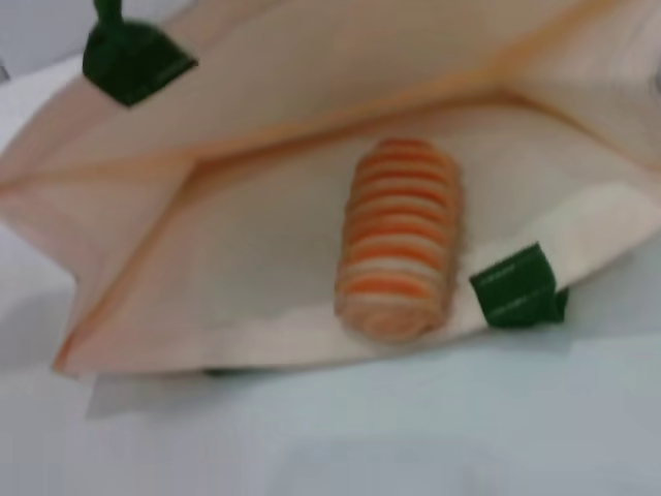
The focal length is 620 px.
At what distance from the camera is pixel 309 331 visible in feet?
1.085

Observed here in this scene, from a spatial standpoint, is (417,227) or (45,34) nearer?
(417,227)

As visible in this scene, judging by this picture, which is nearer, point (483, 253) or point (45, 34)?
point (483, 253)

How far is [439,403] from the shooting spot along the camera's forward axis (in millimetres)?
293

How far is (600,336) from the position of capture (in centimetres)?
30.6

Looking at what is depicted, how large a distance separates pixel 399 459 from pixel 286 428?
5.7 cm

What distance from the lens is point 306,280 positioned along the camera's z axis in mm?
352

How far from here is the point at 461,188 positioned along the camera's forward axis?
1.221ft

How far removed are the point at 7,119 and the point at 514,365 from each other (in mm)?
582

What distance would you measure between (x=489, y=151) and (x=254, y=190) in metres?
0.149

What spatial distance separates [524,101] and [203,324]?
0.243m

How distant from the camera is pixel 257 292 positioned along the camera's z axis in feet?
1.151

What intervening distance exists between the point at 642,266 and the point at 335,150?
19.3 centimetres

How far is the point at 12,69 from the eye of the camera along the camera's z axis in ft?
2.448

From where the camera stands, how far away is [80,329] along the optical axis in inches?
12.62

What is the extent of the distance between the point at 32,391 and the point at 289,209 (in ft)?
0.583

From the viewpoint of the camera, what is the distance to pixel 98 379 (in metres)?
0.348

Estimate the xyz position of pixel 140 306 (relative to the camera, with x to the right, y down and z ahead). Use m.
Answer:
(-0.106, 0.031, 0.340)

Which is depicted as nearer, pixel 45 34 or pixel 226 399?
pixel 226 399

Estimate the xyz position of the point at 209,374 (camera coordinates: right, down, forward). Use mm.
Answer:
(-68, 67, 335)

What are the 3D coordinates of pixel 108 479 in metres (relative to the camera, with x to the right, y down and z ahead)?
(-0.107, 0.108, 0.295)
